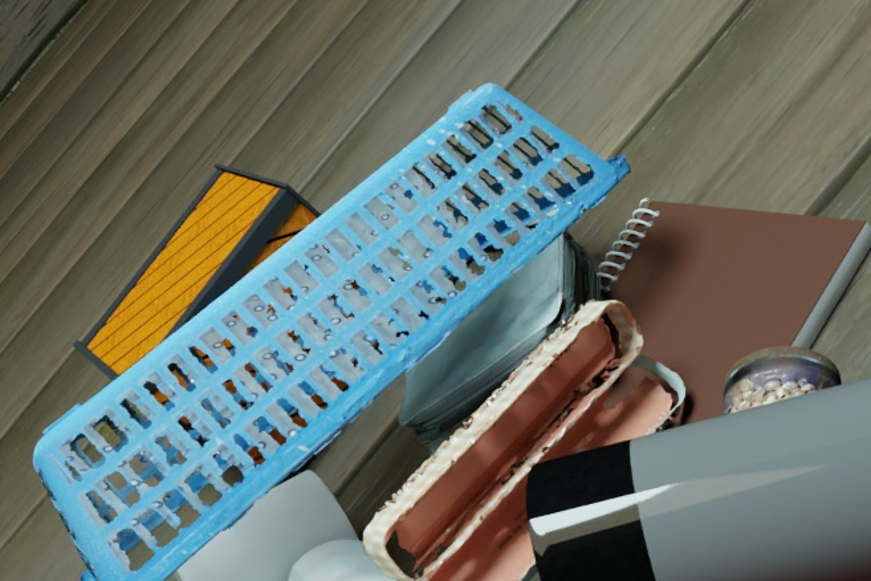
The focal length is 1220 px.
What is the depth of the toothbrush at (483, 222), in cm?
88.3
